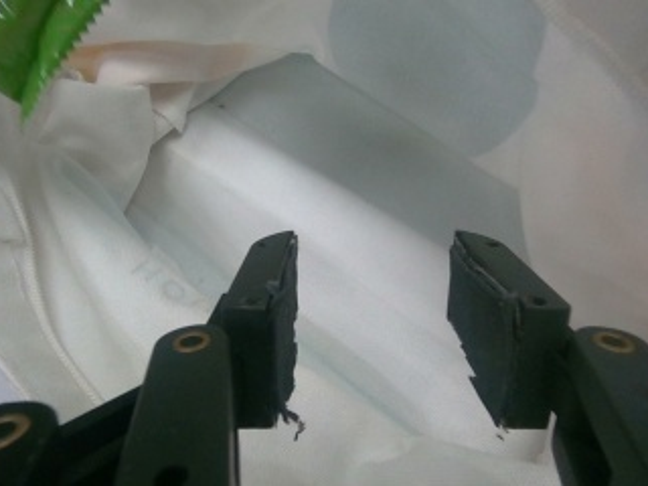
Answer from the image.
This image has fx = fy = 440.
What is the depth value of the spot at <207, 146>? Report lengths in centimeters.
23.4
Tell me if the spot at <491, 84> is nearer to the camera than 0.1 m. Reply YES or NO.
NO
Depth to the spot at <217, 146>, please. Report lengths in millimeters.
233
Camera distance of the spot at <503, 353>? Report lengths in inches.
2.9
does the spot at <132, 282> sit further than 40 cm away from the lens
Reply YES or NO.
NO
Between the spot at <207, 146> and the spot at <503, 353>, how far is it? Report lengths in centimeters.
19.8
